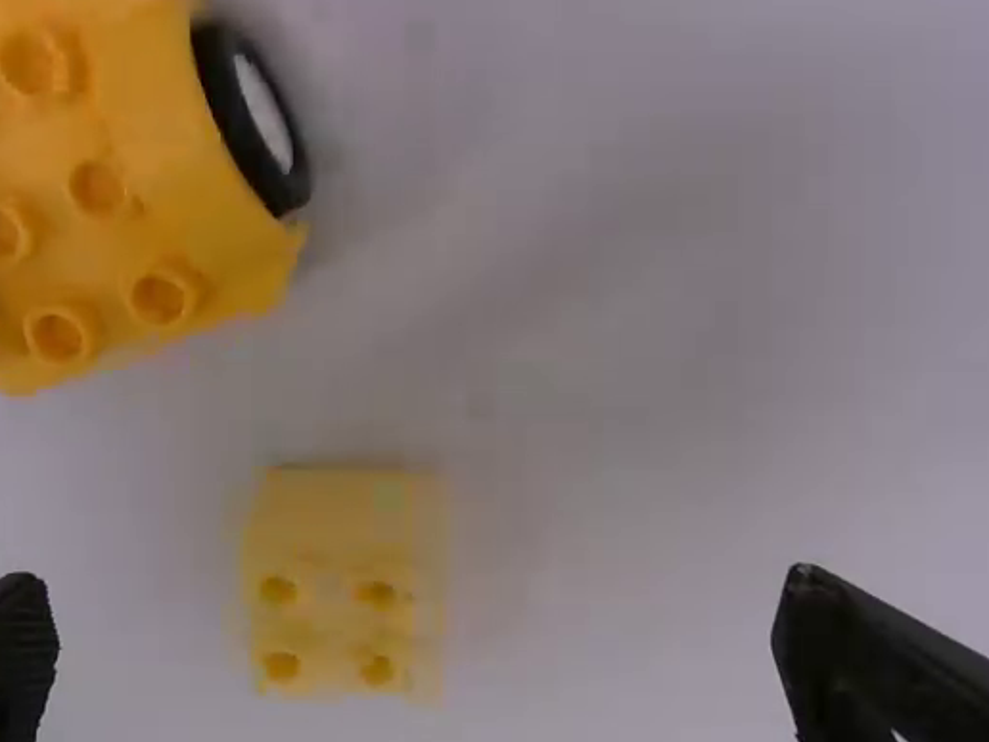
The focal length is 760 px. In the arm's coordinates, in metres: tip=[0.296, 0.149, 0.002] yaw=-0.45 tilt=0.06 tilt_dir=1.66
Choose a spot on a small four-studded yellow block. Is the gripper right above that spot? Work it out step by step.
Small four-studded yellow block: pixel (347, 587)
Where the gripper would land: (418, 455)
Error right in the picture: about -0.011 m
Error up in the picture: about -0.012 m
Picture right, in the arm's axes = (cos(yaw), sin(yaw)) = (cos(-0.45), sin(-0.45)) = (0.900, -0.435)
Picture up, in the arm's axes = (-sin(yaw), cos(yaw)) = (0.435, 0.900)
Move = error right * picture right + error up * picture up = -0.011 * (0.900, -0.435) + (-0.012) * (0.435, 0.900) = (-0.015, -0.006) m
Goal = tip + move = (0.296, 0.149) + (-0.015, -0.006) = (0.281, 0.143) m
Distance to move = sqrt((-0.015)^2 + (-0.006)^2) = 0.016 m
Lined up (within 0.02 m)? 0.016 < 0.02, so yes
